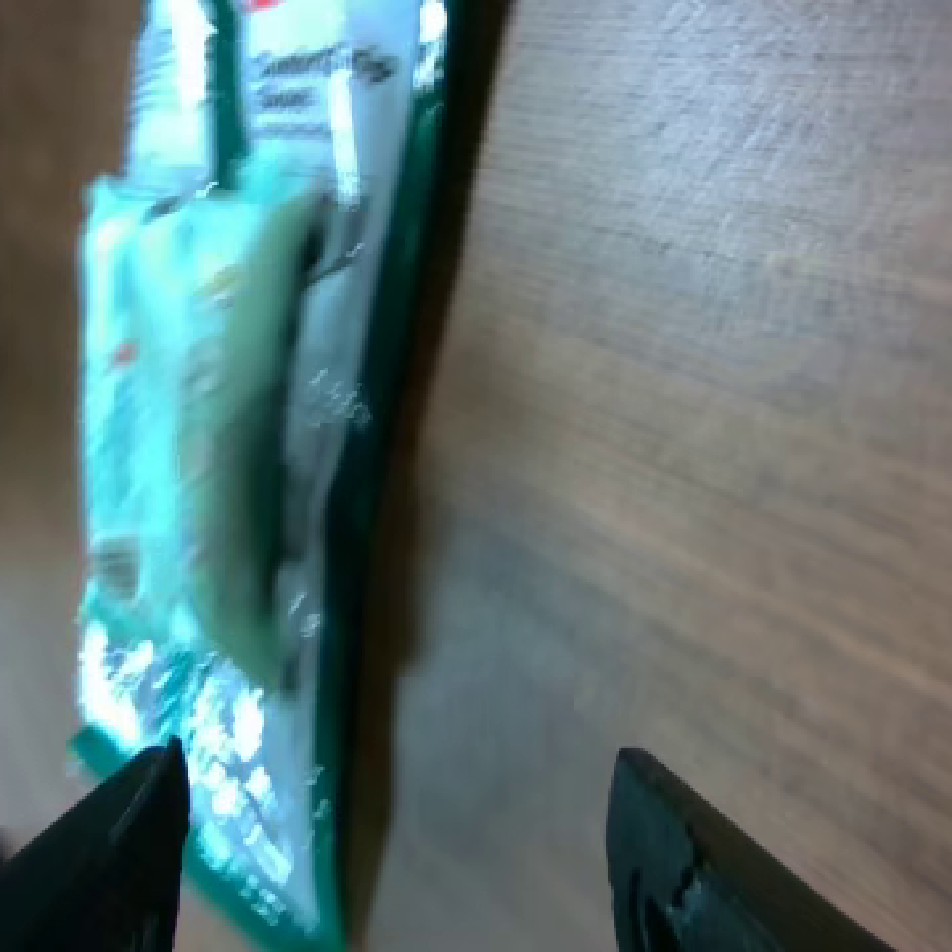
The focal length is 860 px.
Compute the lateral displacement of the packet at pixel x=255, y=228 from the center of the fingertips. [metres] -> left by 0.031m
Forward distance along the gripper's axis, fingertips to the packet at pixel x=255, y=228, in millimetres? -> 115mm
